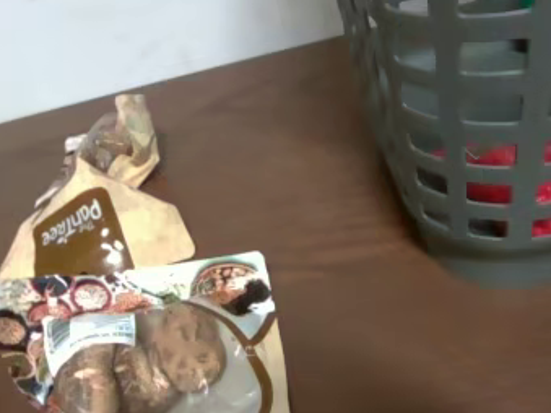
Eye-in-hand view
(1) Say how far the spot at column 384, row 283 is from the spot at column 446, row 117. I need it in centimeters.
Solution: 12.6 cm
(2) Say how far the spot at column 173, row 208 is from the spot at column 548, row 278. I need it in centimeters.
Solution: 24.2 cm
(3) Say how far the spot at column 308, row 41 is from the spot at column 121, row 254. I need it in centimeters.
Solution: 37.6 cm
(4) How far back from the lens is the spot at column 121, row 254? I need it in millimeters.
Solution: 339 mm
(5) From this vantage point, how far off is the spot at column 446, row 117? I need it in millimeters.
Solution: 220 mm
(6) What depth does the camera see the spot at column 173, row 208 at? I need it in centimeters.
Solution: 38.5 cm
